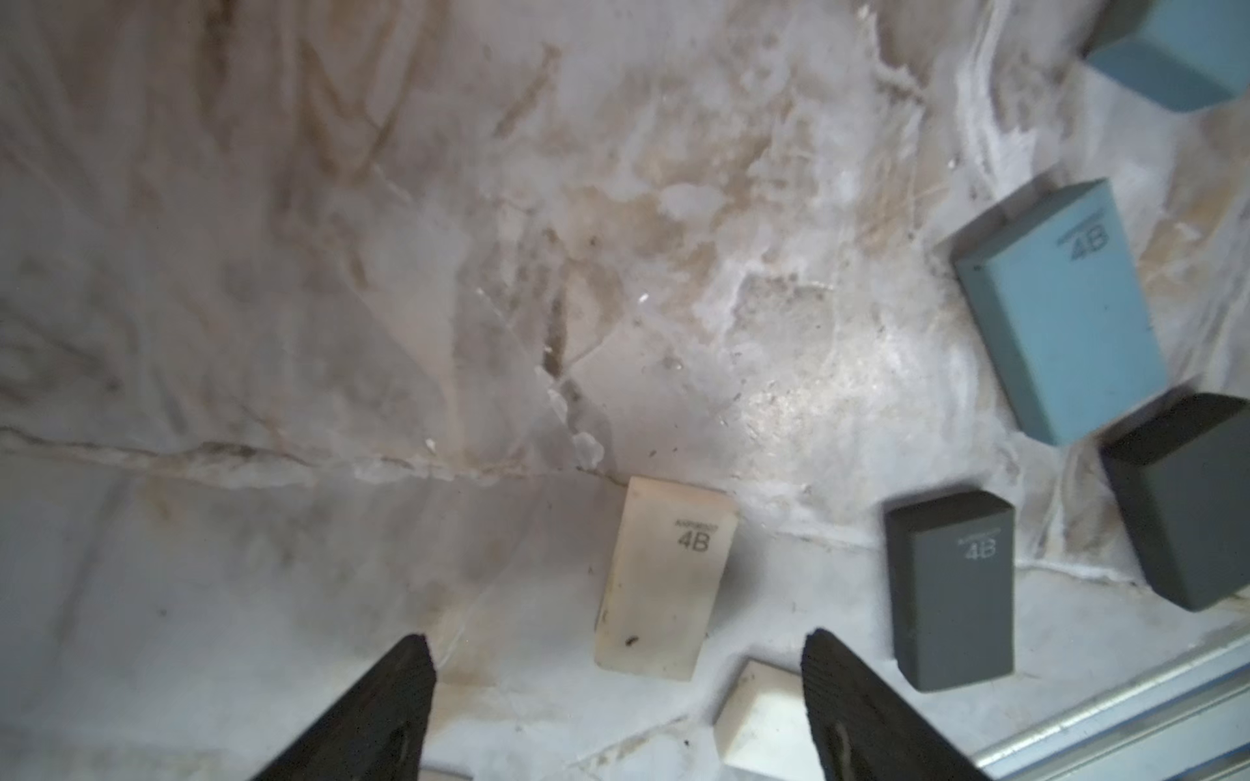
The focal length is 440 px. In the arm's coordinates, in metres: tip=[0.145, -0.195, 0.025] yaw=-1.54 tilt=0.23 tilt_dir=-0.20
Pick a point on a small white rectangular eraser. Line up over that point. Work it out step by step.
Small white rectangular eraser: pixel (667, 575)
Spot straight below the gripper: (616, 621)
Error right in the picture ≈ 0.011 m
Error up in the picture ≈ 0.012 m
Picture right, in the arm's axes = (cos(yaw), sin(yaw)) = (cos(-1.54), sin(-1.54)) = (0.031, -1.000)
Picture up, in the arm's axes = (-sin(yaw), cos(yaw)) = (1.000, 0.031)
Move = error right × picture right + error up × picture up = 0.011 × (0.031, -1.000) + 0.012 × (1.000, 0.031) = (0.012, -0.011) m
Target = tip + move = (0.145, -0.195) + (0.012, -0.011) = (0.157, -0.206) m
Length of the move = √(0.012² + (-0.011)²) = 0.016 m
Lined up before the move (within 0.02 m)? 0.016 < 0.02, so yes
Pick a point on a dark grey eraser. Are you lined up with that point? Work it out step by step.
Dark grey eraser: pixel (950, 595)
Spot straight below the gripper: (616, 621)
Error right in the picture ≈ 0.075 m
Error up in the picture ≈ 0.008 m
Picture right, in the arm's axes = (cos(yaw), sin(yaw)) = (cos(-1.54), sin(-1.54)) = (0.031, -1.000)
Picture up, in the arm's axes = (-sin(yaw), cos(yaw)) = (1.000, 0.031)
Move = error right × picture right + error up × picture up = 0.075 × (0.031, -1.000) + 0.008 × (1.000, 0.031) = (0.010, -0.075) m
Target = tip + move = (0.145, -0.195) + (0.010, -0.075) = (0.155, -0.270) m
Length of the move = √(0.010² + (-0.075)²) = 0.076 m
Lined up (within 0.02 m)? 0.076 ≥ 0.02, so no
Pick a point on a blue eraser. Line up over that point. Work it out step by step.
Blue eraser: pixel (1062, 310)
Spot straight below the gripper: (616, 621)
Error right in the picture ≈ 0.086 m
Error up in the picture ≈ 0.068 m
Picture right, in the arm's axes = (cos(yaw), sin(yaw)) = (cos(-1.54), sin(-1.54)) = (0.031, -1.000)
Picture up, in the arm's axes = (-sin(yaw), cos(yaw)) = (1.000, 0.031)
Move = error right × picture right + error up × picture up = 0.086 × (0.031, -1.000) + 0.068 × (1.000, 0.031) = (0.071, -0.084) m
Target = tip + move = (0.145, -0.195) + (0.071, -0.084) = (0.216, -0.279) m
Length of the move = √(0.071² + (-0.084)²) = 0.110 m
Lined up before the move (within 0.02 m)? 0.110 ≥ 0.02, so no
